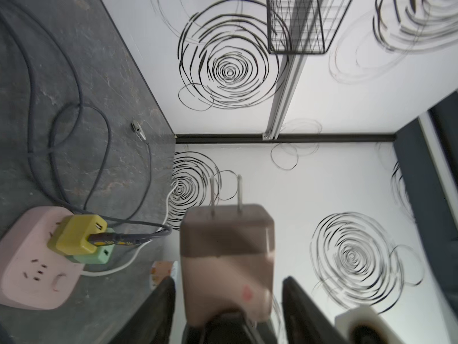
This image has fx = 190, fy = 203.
**Question:** If sunlight bounced off a mirror at the charger adapter at (227, 238) and landed on the free socket, which way in the frame would the reflected light travel, left or right?
**Answer:** left

**Question:** To crop this photo so the green adapter at (96, 255) is cut out but the charger adapter at (227, 238) stays in, which side should be trimmed: right or left?
**Answer:** left

**Question:** If each half of the frame held a separate inventory, which half's inventory, right or left, would contain the yellow adapter at (78, 235)?
**Answer:** left

**Question:** If a portrait-mode effect kept the foreground crisp and blurred the background, which of the free socket or the charger adapter at (227, 238) would end up sharper?
**Answer:** the charger adapter

